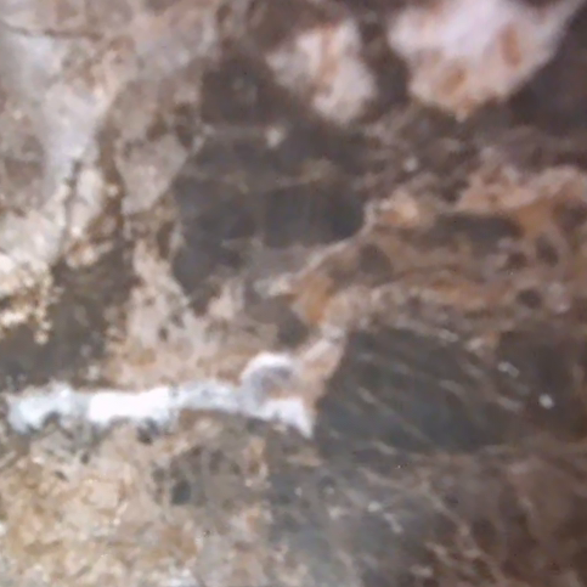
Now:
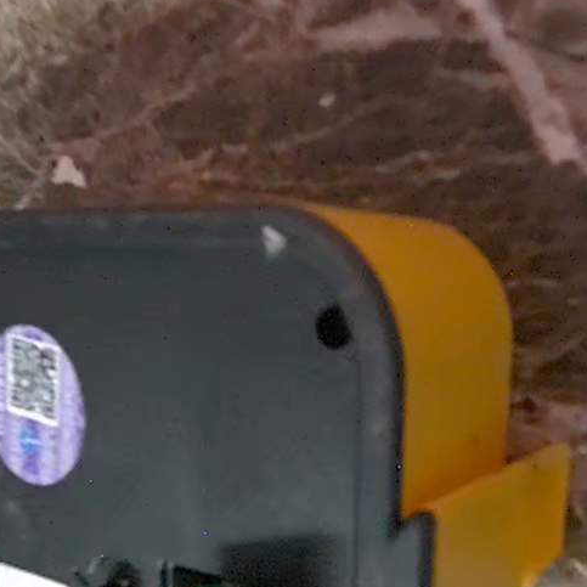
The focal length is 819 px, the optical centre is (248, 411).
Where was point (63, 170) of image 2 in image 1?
out of view
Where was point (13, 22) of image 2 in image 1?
out of view
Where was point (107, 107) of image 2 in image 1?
out of view
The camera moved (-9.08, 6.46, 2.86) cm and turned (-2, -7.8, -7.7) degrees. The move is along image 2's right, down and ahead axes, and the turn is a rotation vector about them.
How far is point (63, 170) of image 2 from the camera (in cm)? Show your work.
In image 1: out of view, so can't triangulate
Depth by eye ~ 16.5 cm
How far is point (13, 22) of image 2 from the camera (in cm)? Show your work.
In image 1: out of view, so can't triangulate
Depth by eye ~ 16.6 cm
